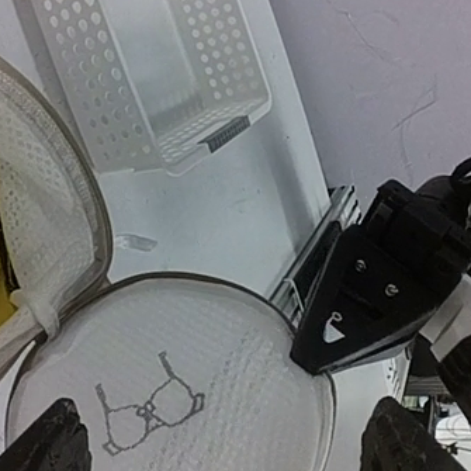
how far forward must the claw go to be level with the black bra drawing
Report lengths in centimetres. 7.3
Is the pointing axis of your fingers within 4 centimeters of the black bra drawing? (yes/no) no
